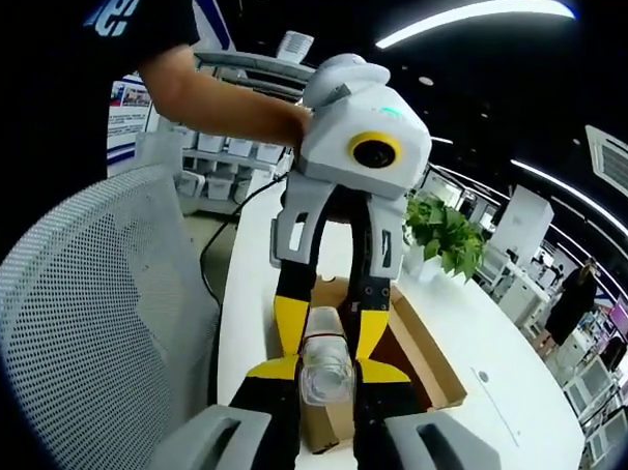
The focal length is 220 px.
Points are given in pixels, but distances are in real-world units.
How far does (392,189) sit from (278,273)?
42.5cm

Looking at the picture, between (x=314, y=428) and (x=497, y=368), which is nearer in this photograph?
(x=314, y=428)

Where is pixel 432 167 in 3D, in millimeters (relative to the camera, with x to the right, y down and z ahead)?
(3571, -2169, 5791)

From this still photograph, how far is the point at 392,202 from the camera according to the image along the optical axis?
0.150 metres

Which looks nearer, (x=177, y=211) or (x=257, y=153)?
(x=177, y=211)

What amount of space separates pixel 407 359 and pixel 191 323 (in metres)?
0.326

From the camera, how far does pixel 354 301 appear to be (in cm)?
13.7

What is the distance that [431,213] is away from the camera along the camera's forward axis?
60.5 centimetres

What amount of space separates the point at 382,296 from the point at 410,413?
8.7cm

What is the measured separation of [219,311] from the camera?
1.196ft

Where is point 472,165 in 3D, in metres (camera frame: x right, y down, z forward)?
(4.297, -2.074, 4.699)

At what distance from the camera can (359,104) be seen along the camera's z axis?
9.2 centimetres

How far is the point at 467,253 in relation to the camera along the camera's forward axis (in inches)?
22.54

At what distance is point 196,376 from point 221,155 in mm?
2255

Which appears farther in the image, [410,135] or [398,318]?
[398,318]

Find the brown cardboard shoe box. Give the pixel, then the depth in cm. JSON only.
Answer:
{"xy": [423, 352], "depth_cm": 37.7}

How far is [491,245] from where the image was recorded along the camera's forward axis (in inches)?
97.11

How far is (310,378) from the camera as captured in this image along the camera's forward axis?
0.091 m
